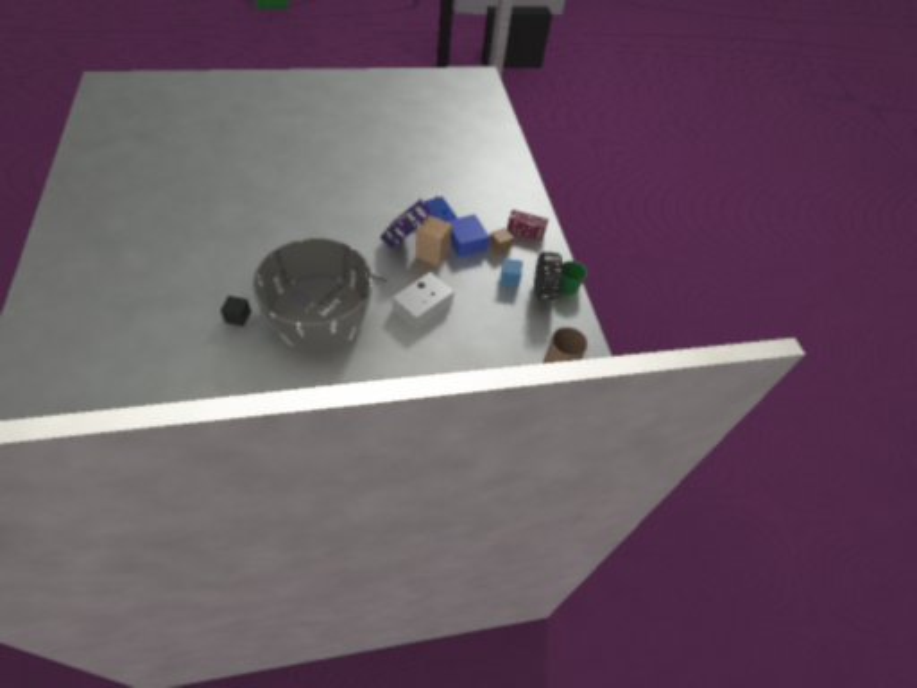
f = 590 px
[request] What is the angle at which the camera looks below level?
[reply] 54°
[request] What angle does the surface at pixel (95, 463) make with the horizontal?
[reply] 90°
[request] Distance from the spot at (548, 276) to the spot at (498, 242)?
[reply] 0.146 metres
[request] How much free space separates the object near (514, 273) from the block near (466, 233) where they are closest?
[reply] 0.058 metres
